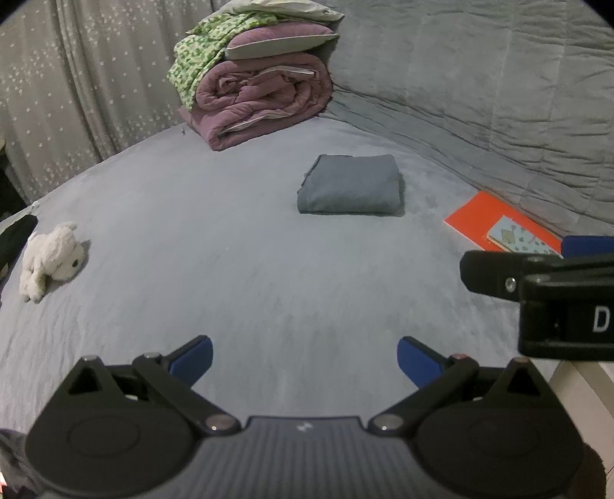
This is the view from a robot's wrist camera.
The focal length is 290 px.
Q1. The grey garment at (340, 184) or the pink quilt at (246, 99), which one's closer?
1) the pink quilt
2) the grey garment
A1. 2) the grey garment

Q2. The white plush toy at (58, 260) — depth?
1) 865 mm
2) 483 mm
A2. 2) 483 mm

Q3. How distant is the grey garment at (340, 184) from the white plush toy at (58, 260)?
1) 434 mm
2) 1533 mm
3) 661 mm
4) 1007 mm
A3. 3) 661 mm

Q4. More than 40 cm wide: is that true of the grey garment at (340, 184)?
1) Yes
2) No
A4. 2) No

